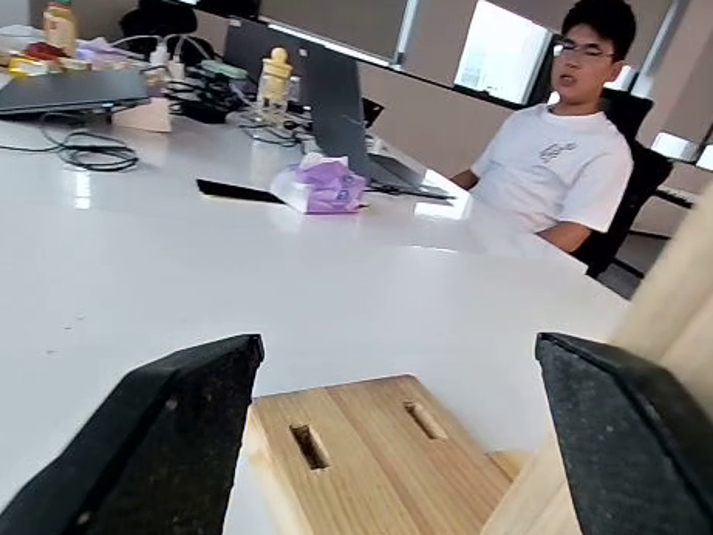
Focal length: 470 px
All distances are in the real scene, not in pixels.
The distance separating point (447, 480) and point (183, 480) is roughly 24 cm.
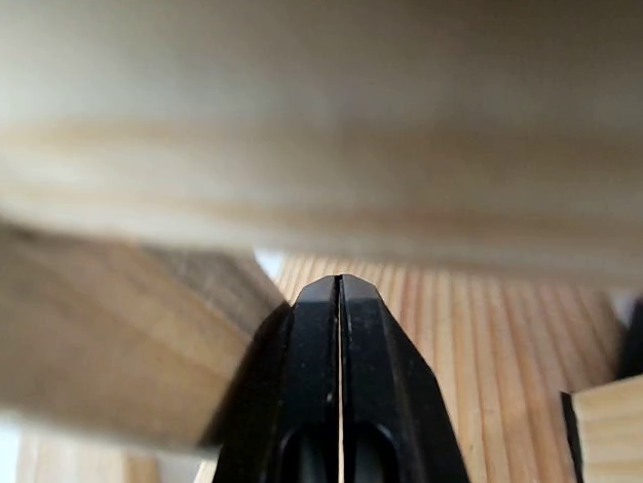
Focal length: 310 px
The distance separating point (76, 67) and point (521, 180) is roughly 7 cm.
